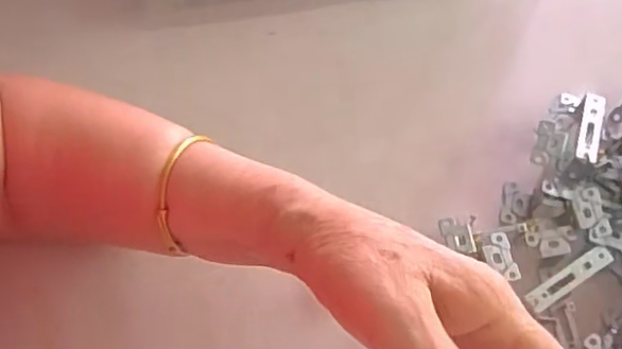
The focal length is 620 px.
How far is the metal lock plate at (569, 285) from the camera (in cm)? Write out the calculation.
Edges: (530, 308), (609, 250)
True size ≈ 6.4 cm
Size in the image = sqrt((609 - 530)^2 + (308 - 250)^2) = 98 px
Distance from the camera = focal length * true size / size in the image = 620 * 6.4 / 98 = 40.5 cm
